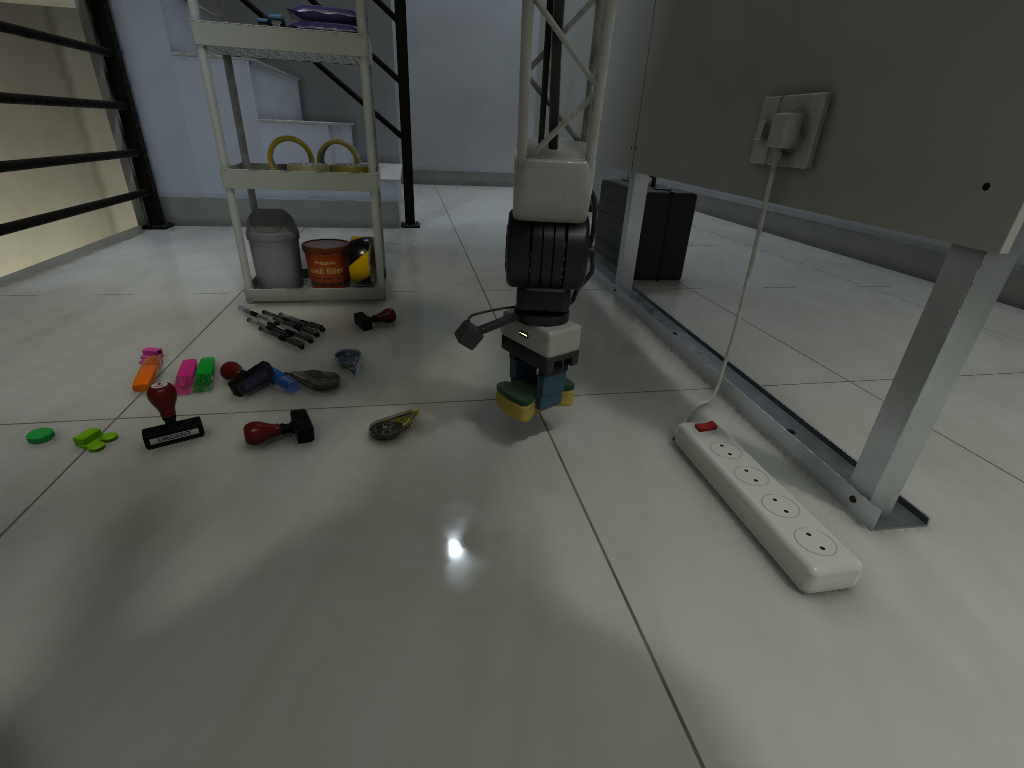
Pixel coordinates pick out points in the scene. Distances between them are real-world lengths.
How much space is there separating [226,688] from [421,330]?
0.760 m

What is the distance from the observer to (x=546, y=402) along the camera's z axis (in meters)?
0.652

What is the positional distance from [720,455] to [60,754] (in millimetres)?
653

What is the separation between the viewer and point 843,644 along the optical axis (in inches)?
17.12

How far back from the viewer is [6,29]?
3.883 ft

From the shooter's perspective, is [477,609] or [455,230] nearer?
[477,609]

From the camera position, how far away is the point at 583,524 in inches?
21.81

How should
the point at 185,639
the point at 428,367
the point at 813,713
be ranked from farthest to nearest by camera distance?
the point at 428,367 → the point at 185,639 → the point at 813,713

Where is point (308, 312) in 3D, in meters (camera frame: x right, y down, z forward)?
(-0.457, -0.161, 1.124)

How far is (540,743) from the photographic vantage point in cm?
35.4

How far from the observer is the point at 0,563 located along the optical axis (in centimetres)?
47.2

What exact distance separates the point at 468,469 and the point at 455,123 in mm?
3514

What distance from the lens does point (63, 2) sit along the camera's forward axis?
221.2 cm

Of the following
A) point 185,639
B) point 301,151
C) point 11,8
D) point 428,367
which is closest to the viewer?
point 185,639

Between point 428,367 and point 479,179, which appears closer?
point 428,367

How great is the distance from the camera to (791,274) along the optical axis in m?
1.656

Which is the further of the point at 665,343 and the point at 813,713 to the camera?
the point at 665,343

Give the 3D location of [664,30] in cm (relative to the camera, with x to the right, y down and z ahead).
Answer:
(30.6, -70.9, 100.4)

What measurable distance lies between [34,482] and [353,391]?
386mm

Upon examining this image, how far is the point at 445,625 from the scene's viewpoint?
0.434 meters

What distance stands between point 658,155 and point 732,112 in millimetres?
266

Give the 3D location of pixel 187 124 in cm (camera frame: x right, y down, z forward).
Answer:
(-116.3, -93.0, 179.3)

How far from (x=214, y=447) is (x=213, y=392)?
0.166 metres
